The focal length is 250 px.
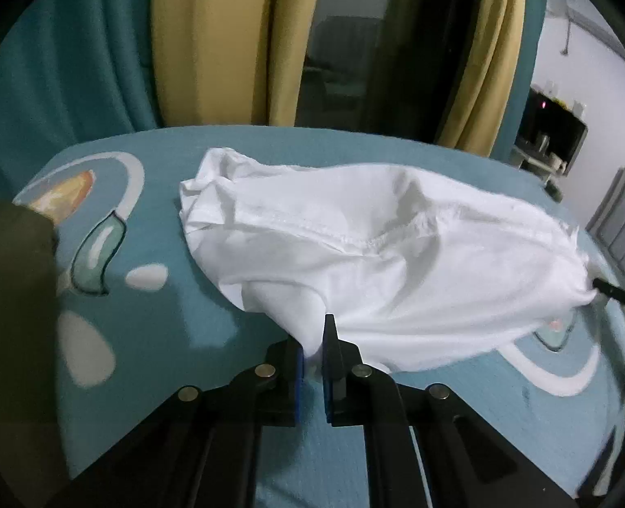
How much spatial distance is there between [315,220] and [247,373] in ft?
0.442

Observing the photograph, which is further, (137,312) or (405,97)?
(405,97)

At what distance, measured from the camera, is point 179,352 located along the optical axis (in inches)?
4.58

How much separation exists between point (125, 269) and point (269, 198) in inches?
4.96

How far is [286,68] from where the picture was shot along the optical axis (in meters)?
0.301

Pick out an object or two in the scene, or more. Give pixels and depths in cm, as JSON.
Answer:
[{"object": "white garment", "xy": [355, 250], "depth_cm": 17.5}, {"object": "teal rug", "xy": [172, 340], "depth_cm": 12.0}]

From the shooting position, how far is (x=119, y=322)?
4.71 inches

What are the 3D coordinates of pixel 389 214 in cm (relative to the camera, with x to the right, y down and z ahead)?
(6.0, -3.1, 18.8)

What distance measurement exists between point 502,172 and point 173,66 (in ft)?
2.129

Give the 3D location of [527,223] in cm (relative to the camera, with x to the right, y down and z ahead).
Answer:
(27.2, -4.0, 23.1)

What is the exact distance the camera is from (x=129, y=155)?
0.252 meters

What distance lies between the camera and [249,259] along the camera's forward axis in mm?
156

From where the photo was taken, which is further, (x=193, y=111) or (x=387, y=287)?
(x=193, y=111)

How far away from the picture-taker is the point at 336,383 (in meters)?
0.072

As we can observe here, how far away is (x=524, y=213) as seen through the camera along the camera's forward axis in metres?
0.245

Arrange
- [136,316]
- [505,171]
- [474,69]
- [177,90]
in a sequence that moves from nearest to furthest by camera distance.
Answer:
[136,316]
[177,90]
[505,171]
[474,69]

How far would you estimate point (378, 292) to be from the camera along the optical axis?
0.492 feet

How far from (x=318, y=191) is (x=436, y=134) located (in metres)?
0.874
